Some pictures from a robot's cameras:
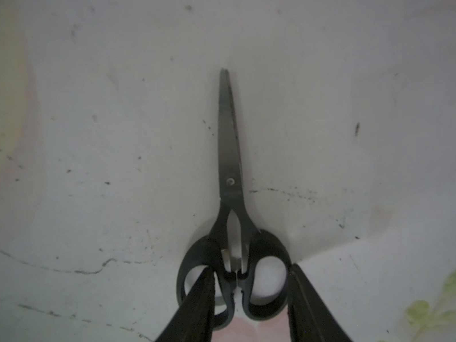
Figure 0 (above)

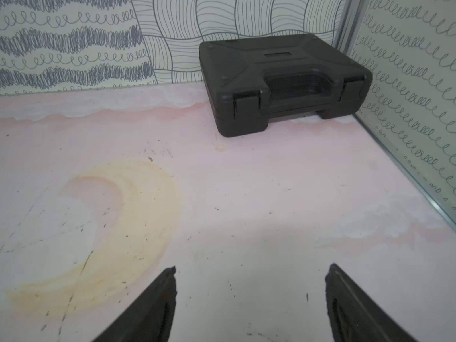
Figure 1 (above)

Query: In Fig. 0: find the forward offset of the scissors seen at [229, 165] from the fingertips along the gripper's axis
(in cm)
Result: 0.8 centimetres
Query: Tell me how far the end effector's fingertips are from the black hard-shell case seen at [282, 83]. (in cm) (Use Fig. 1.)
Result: 26.3 centimetres
